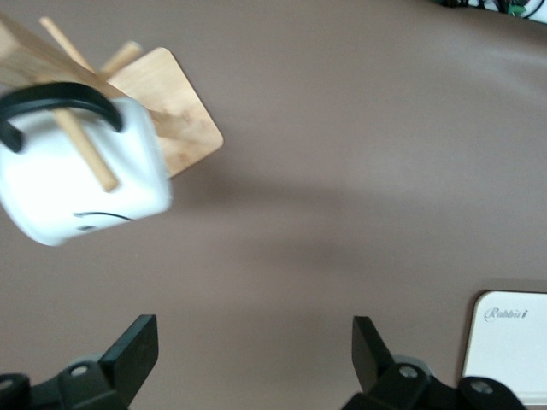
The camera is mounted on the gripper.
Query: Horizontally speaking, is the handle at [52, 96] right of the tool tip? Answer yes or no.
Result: No
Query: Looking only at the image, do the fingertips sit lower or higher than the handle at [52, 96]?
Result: Lower
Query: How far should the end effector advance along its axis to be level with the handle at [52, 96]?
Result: Approx. 1.5 cm
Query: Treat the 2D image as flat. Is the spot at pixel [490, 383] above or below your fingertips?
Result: Below
